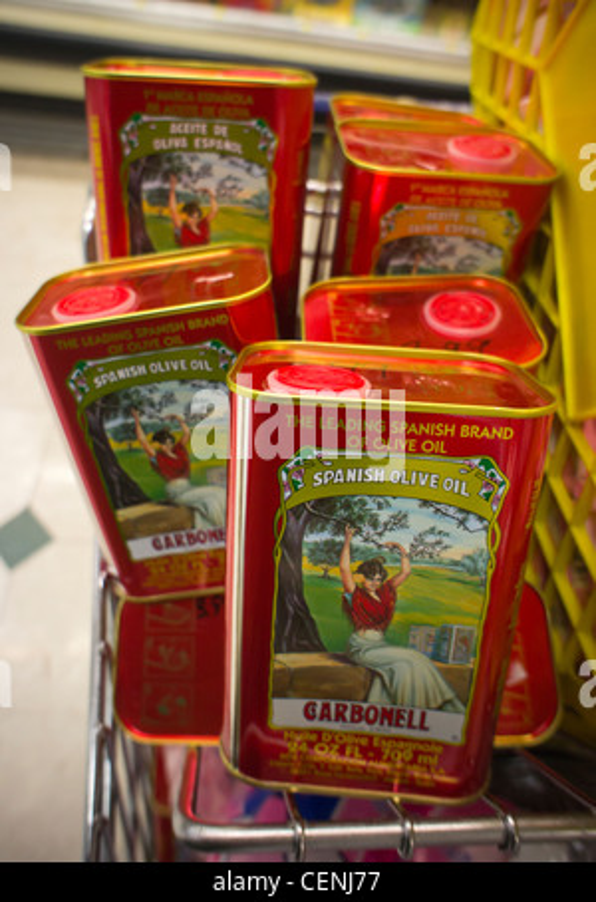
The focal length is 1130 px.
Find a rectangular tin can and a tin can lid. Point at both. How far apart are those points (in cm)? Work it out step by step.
Rectangular tin can: at (374, 565), depth ≈ 42.1 cm
Tin can lid: at (316, 380), depth ≈ 40.2 cm
Gap across the image ≈ 7.1 cm
Depth gap = 42.1 - 40.2 = 1.9 cm
Distance = sqrt(gap across the image^2 + depth gap^2) = sqrt(7.1^2 + 1.9^2) = 7.3 cm
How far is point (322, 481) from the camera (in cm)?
40.5
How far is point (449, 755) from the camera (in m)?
0.448
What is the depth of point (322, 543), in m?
0.417
